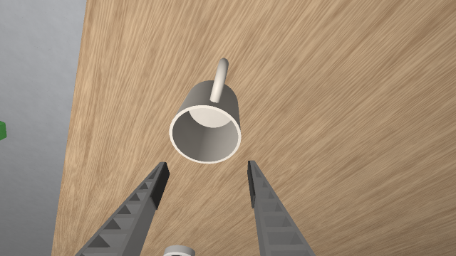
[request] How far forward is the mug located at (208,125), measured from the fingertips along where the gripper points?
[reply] About 12.0 cm.
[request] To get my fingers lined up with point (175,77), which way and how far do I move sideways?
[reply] Estimate: 5.2 cm to the left.
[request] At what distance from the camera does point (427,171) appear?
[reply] Somewhere near 30.1 cm.
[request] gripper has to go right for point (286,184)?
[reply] Yes.
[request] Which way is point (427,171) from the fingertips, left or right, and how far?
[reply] 37.7 cm to the right, approximately.
